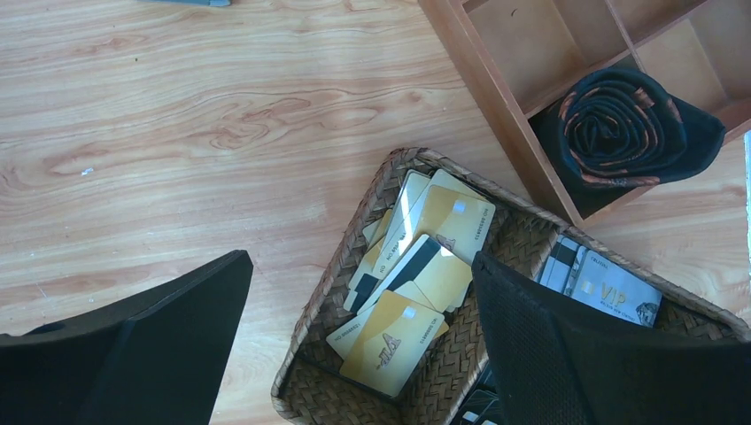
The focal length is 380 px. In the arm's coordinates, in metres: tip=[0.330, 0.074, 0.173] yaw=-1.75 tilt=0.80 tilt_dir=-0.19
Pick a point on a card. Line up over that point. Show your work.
Card: pixel (402, 325)
Where the gripper would land: (360, 230)
Error right in the picture: about 0.033 m
Error up in the picture: about -0.081 m
Picture right, in the arm's axes = (cos(yaw), sin(yaw)) = (cos(-1.75), sin(-1.75)) = (-0.178, -0.984)
Picture up, in the arm's axes = (-sin(yaw), cos(yaw)) = (0.984, -0.178)
Move = error right * picture right + error up * picture up = 0.033 * (-0.178, -0.984) + (-0.081) * (0.984, -0.178) = (-0.086, -0.018) m
Target = tip + move = (0.330, 0.074) + (-0.086, -0.018) = (0.244, 0.056) m
Distance to move = sqrt((-0.086)^2 + (-0.018)^2) = 0.088 m
Lined up before moving (within 0.02 m)? 0.088 >= 0.02, so no
